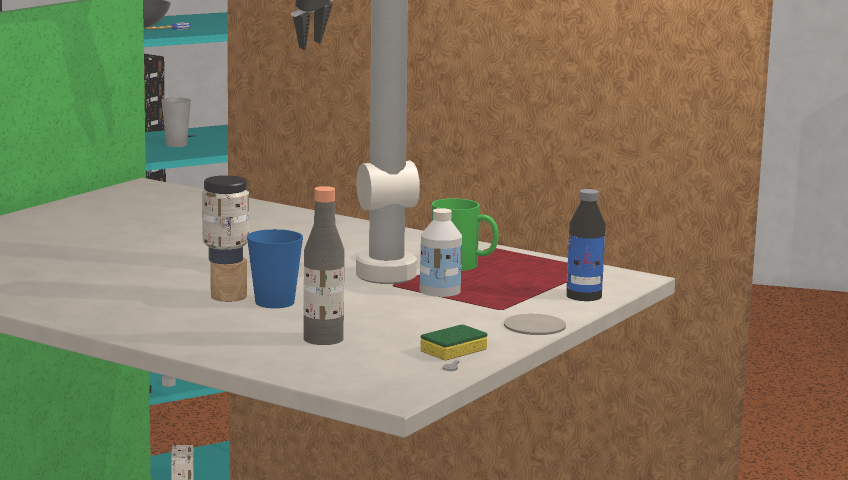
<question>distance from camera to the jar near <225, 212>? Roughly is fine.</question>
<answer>2.8 meters</answer>
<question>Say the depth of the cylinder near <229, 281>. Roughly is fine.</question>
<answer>2.9 meters</answer>
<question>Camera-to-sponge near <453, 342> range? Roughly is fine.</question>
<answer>2.6 meters</answer>
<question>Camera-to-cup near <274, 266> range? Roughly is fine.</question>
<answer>2.8 meters</answer>
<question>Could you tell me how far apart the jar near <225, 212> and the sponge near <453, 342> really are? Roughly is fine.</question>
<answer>0.5 meters</answer>
